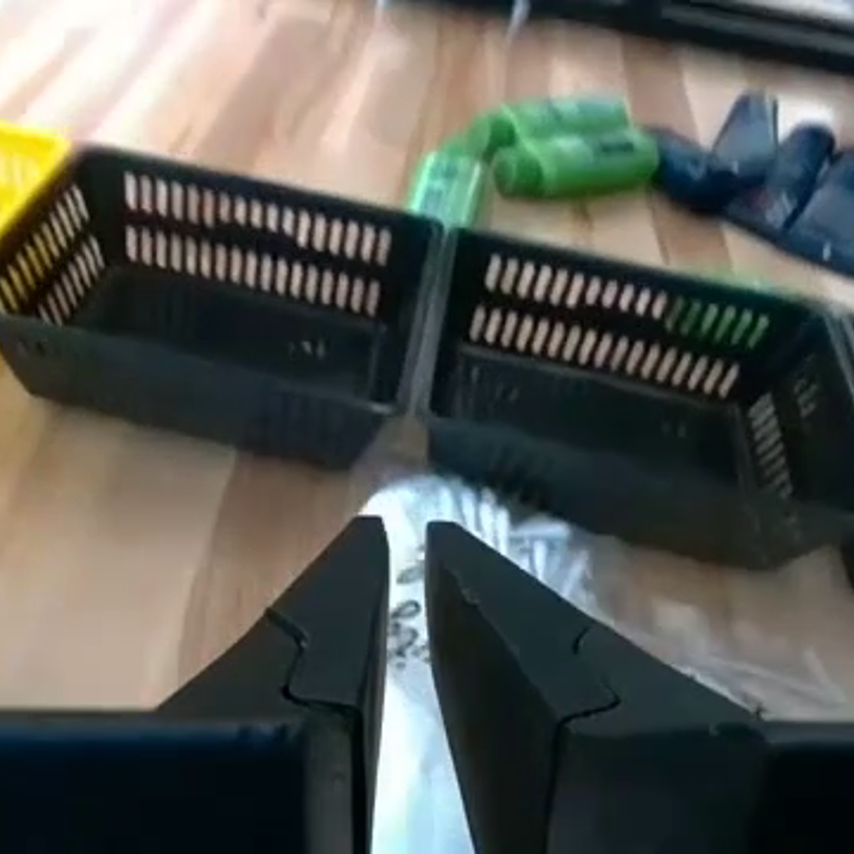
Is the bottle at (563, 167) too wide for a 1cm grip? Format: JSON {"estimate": true}
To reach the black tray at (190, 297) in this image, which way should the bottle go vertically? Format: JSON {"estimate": "down"}
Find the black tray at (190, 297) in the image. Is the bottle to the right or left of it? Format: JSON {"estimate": "right"}
